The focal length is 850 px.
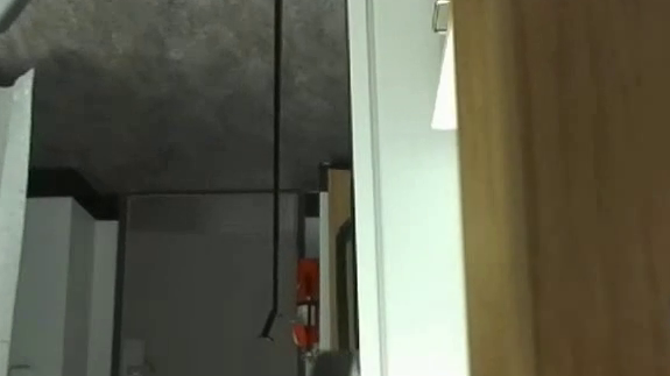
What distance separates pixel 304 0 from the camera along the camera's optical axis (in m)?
2.582

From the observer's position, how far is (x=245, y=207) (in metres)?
3.868

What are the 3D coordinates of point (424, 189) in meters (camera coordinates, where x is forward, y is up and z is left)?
(1.635, -0.003, -0.173)

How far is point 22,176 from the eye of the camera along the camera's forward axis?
9.418ft

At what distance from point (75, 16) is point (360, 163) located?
4.569 ft

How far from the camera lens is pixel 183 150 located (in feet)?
11.450

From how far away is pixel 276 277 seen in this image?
3.573m

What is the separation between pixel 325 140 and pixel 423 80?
1646 mm

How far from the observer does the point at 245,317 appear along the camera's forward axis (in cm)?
366.9

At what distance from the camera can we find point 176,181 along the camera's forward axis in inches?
147.77

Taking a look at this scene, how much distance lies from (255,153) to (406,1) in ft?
5.800

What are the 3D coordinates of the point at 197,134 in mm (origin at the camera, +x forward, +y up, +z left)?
(3371, 199, 519)

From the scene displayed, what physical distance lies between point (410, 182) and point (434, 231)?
0.110m

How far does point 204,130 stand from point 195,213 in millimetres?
635

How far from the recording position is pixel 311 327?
11.563ft

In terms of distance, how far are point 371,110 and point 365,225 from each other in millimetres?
247

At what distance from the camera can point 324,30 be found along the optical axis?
2.715 meters

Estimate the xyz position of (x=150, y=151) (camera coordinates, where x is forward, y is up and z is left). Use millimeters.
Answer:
(3508, 136, 723)
